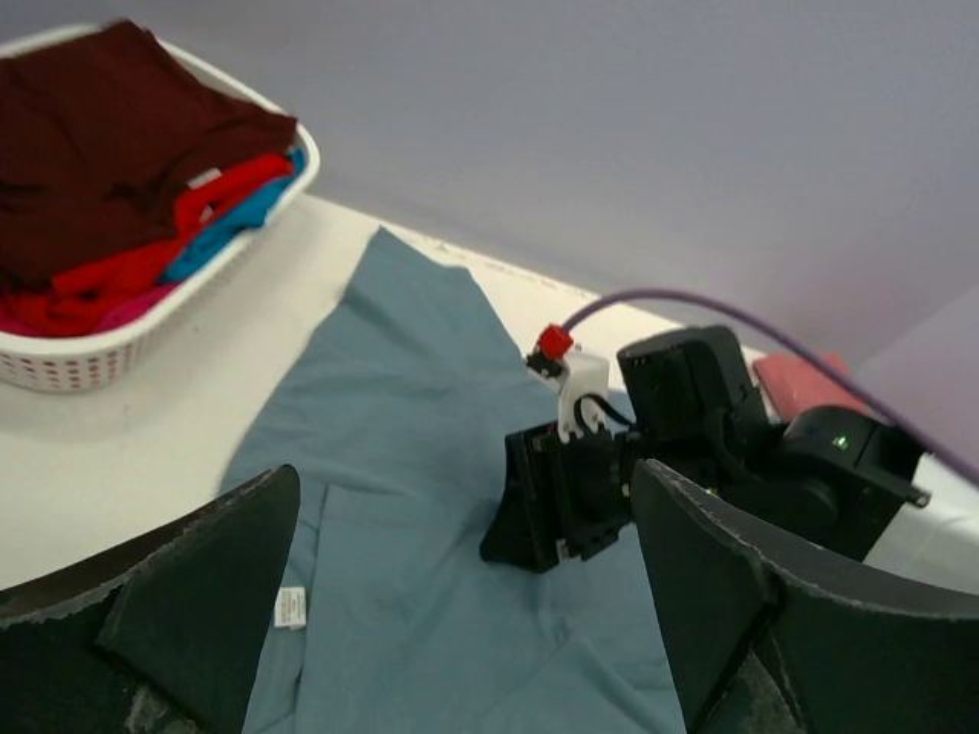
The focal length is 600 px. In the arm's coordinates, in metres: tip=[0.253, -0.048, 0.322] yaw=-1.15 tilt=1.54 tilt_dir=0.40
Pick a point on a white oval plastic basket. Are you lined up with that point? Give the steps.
White oval plastic basket: pixel (52, 366)
Going straight down, the gripper lands at: (269, 703)
Gap right in the image: about -0.180 m
Gap up in the image: about 0.169 m
Image right, in the arm's axes = (cos(yaw), sin(yaw)) = (cos(-1.15), sin(-1.15)) = (0.408, -0.913)
Image up, in the arm's axes = (-sin(yaw), cos(yaw)) = (0.913, 0.408)
Move = gap right * image right + gap up * image up = -0.180 * (0.408, -0.913) + 0.169 * (0.913, 0.408) = (0.081, 0.233) m
New position = tip + move = (0.253, -0.048) + (0.081, 0.233) = (0.334, 0.185) m
Length of the move = sqrt(0.081^2 + 0.233^2) = 0.247 m
Lined up (within 0.02 m)? 0.247 >= 0.02, so no
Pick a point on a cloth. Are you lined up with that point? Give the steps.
Cloth: pixel (433, 641)
Going straight down, the gripper lands at: (269, 703)
Gap right in the image: about 0.105 m
Gap up in the image: about 0.049 m
Image right, in the arm's axes = (cos(yaw), sin(yaw)) = (cos(-1.15), sin(-1.15)) = (0.408, -0.913)
Image up, in the arm's axes = (-sin(yaw), cos(yaw)) = (0.913, 0.408)
Move = gap right * image right + gap up * image up = 0.105 * (0.408, -0.913) + 0.049 * (0.913, 0.408) = (0.088, -0.076) m
New position = tip + move = (0.253, -0.048) + (0.088, -0.076) = (0.341, -0.124) m
Length of the move = sqrt(0.088^2 + (-0.076)^2) = 0.116 m
Lined up (within 0.02 m)? 0.116 >= 0.02, so no
